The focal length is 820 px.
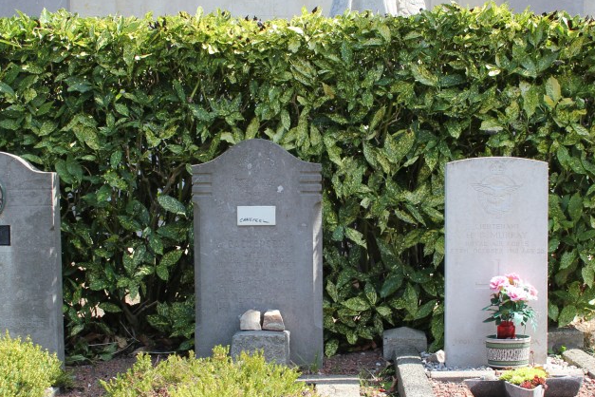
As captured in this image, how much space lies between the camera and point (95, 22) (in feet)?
22.4

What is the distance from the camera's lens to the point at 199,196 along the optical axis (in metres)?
6.38

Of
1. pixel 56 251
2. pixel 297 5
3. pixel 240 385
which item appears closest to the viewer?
pixel 240 385

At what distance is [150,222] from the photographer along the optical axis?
701 centimetres

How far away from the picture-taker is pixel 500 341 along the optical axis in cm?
572

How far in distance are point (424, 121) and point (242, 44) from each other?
162 centimetres

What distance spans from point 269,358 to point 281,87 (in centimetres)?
227

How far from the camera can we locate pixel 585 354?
6.19 meters

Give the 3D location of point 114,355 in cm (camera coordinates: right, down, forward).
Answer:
(-156, 134, 702)

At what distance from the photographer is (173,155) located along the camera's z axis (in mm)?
6951

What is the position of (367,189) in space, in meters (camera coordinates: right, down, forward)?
(0.57, -0.07, 6.67)

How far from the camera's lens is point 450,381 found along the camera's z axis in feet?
18.6

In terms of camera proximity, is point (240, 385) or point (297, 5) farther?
point (297, 5)

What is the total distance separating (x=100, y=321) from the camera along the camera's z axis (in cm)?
731

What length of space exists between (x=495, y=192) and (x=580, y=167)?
989mm

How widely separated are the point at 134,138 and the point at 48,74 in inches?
33.6

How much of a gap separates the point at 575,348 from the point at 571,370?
39.3 inches

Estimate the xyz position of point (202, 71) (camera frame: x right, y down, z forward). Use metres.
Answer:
(-0.78, -1.04, 6.82)

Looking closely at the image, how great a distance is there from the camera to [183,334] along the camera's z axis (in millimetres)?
6890

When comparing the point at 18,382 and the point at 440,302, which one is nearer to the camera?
the point at 18,382

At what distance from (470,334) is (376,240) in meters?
1.23

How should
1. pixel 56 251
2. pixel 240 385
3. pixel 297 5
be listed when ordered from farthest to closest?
pixel 297 5
pixel 56 251
pixel 240 385
